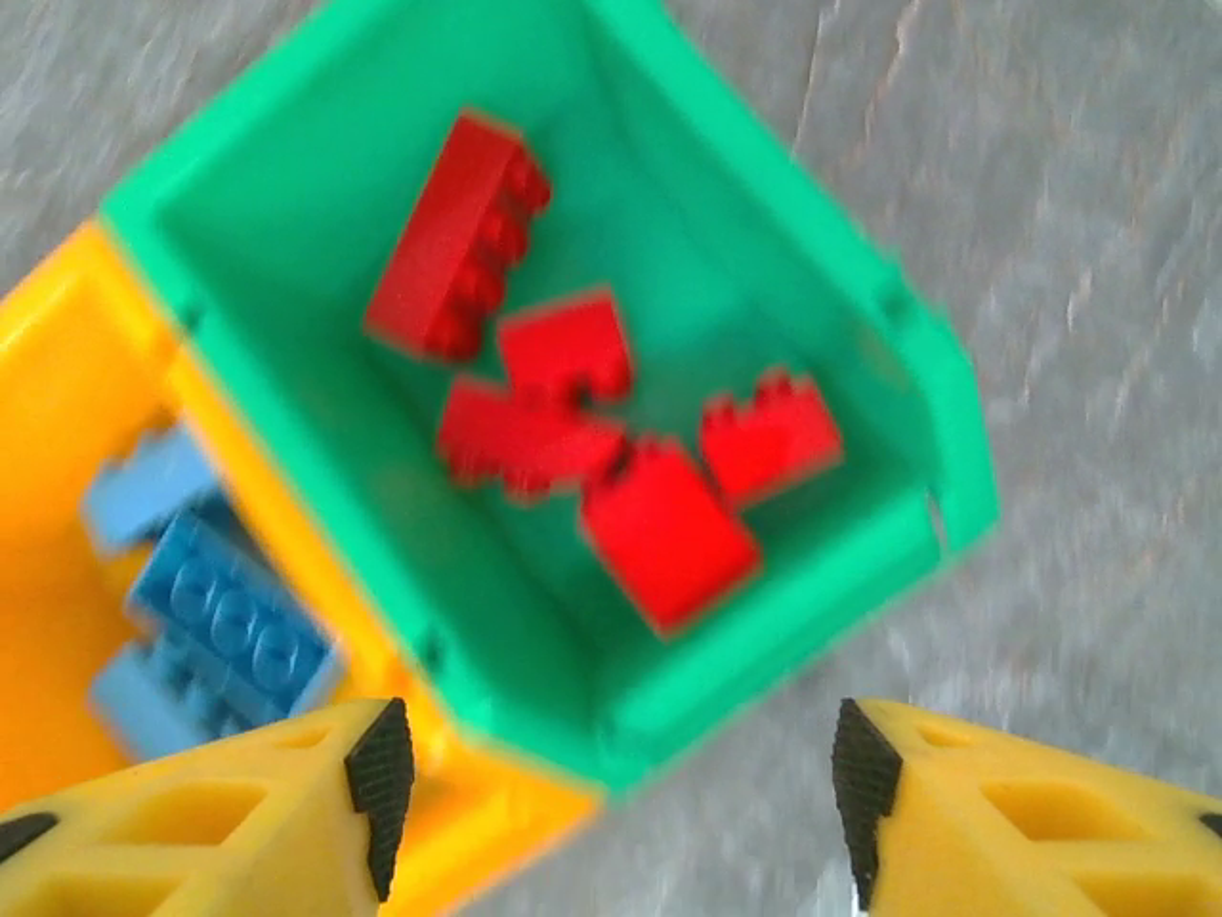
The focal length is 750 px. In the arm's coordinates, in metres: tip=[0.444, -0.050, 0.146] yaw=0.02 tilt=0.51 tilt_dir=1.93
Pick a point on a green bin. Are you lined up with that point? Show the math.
Green bin: at (821, 251)
Spot straight below the gripper: (689, 602)
Gap right in the picture ~ 0.028 m
Gap up in the picture ~ 0.074 m
Picture right, in the arm's axes = (cos(yaw), sin(yaw)) = (cos(0.02), sin(0.02)) = (1.000, 0.020)
Picture up, in the arm's axes = (-sin(yaw), cos(yaw)) = (-0.020, 1.000)
Move = gap right * picture right + gap up * picture up = 0.028 * (1.000, 0.020) + 0.074 * (-0.020, 1.000) = (0.027, 0.075) m
New position = tip + move = (0.444, -0.050) + (0.027, 0.075) = (0.471, 0.025) m
Length of the move = sqrt(0.027**2 + 0.075**2) = 0.080 m
Lined up (within 0.02 m)? 0.080 >= 0.02, so no
